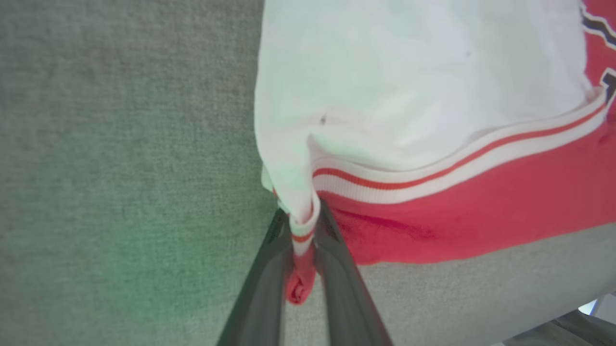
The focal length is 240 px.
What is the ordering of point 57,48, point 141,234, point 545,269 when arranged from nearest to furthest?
1. point 57,48
2. point 141,234
3. point 545,269

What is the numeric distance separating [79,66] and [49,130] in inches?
0.85

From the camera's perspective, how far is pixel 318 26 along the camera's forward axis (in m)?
0.075

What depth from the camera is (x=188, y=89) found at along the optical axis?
74mm

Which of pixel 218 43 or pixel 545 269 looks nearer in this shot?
pixel 218 43

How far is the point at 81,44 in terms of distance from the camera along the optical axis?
0.208 ft

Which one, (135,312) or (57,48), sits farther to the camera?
(135,312)

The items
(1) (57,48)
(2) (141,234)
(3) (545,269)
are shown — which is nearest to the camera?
(1) (57,48)

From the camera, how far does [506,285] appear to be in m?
0.155

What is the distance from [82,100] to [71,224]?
0.043m

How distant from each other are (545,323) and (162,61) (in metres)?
0.356

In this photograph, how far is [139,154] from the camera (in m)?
0.076

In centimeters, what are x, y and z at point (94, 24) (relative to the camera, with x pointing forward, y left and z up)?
(6.3, 5.9, 4.0)

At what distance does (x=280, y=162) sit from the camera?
82 millimetres

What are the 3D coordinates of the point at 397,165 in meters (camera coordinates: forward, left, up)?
(0.097, -0.038, 0.000)

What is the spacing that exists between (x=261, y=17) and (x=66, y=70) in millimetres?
58

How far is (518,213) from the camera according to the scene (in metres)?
0.128

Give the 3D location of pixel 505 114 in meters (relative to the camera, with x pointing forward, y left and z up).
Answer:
(0.105, -0.091, 0.024)

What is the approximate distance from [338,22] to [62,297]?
0.141 meters

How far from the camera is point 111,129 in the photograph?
2.83 inches

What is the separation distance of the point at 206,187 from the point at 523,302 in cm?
24.5

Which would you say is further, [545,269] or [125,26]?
[545,269]

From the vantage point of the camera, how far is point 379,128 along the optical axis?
0.090m
